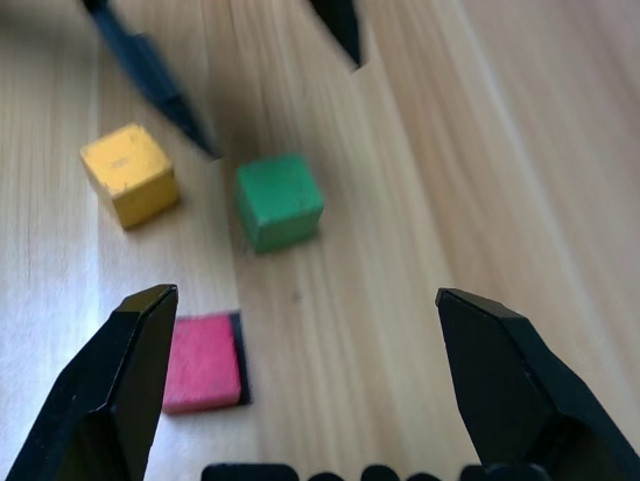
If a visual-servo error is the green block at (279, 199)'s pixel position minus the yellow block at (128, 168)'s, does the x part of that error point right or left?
right

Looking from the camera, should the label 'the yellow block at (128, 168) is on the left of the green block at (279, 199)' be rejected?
no

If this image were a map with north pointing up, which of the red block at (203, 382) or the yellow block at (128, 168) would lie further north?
the yellow block

